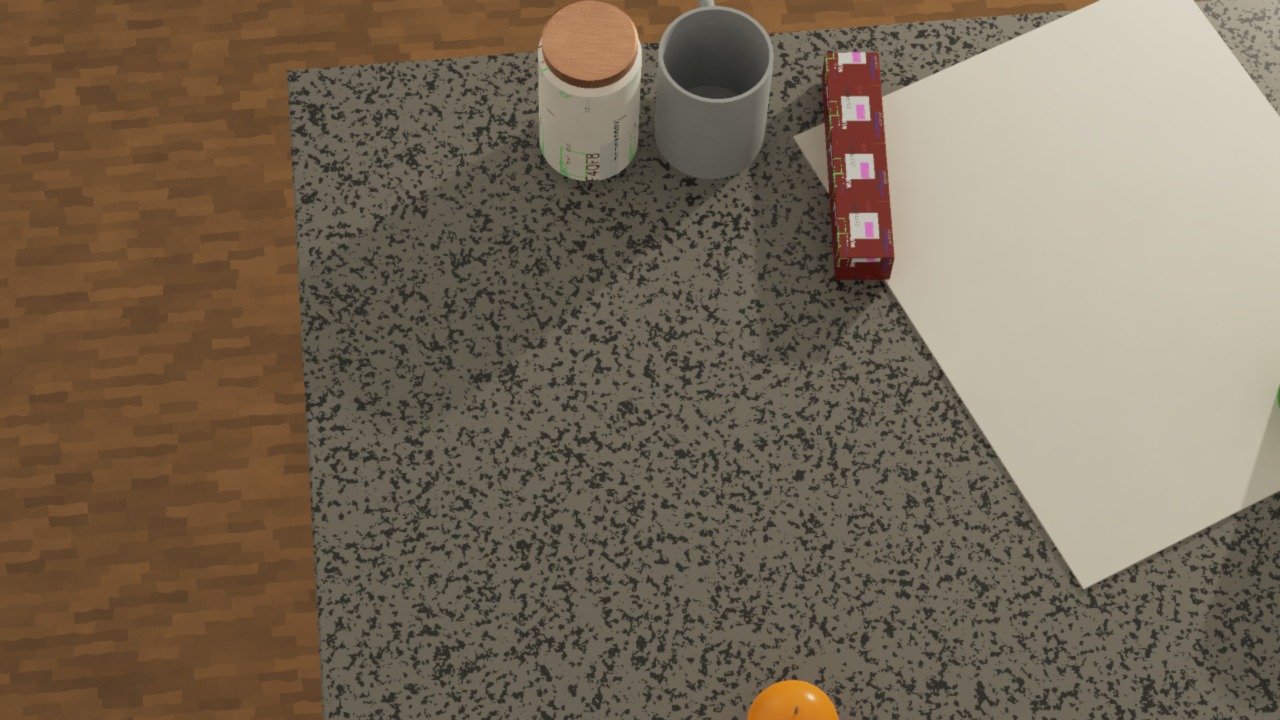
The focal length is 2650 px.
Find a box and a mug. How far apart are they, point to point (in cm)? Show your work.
Box: at (857, 167), depth: about 203.5 cm
Mug: at (712, 70), depth: about 208.6 cm
Gap in the image plane: about 13.6 cm
Depth gap = 208.6 - 203.5 = 5.1 cm
Straight-line distance = sqrt(gap in the image plane^2 + depth gap^2) = sqrt(13.6^2 + 5.1^2) = 14.5 cm
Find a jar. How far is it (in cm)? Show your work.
Pixel: (589, 90)
Opposite edges: (539, 90), (639, 90)
Apparent size = 639 - 539 = 100 px
Real size: about 7.5 cm
Distance from the camera = focal length * real size / apparent size = 2650 * 7.5 / 100 = 198.8 cm
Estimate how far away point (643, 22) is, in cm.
312.6
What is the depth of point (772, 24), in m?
3.129
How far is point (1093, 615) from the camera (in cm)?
191.2
